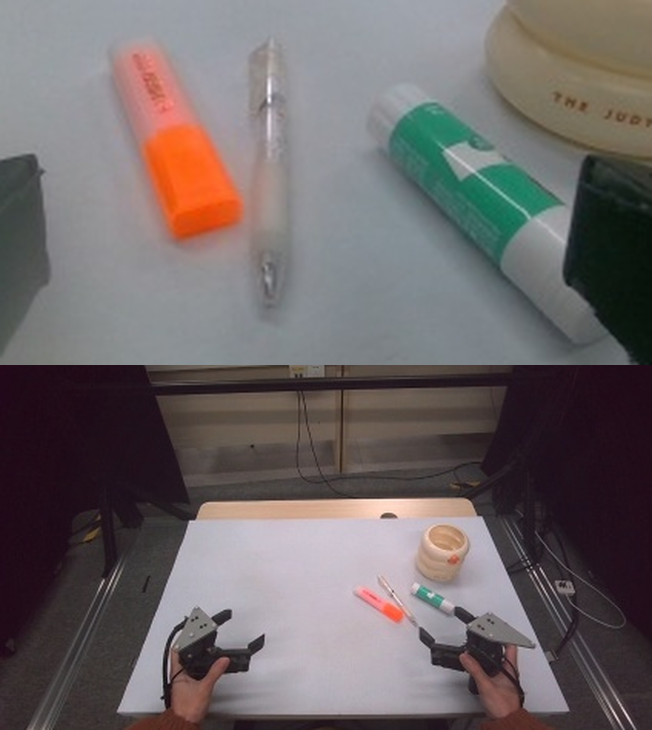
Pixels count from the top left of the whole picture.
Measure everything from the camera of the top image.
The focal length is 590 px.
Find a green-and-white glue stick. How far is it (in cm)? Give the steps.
Position in the image: (480, 198)
Endpoints: (471, 239), (533, 178)
Apparent size = √((533 - 471)² + (239 - 178)²) = 87 px
Real size ≈ 2.4 cm
Distance from the camera = focal length × real size / apparent size = 590 × 2.4 / 87 = 16.3 cm
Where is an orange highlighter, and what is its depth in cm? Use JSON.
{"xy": [174, 136], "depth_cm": 20.6}
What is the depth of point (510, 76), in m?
0.224
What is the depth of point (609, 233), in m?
0.083
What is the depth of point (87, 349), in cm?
15.6
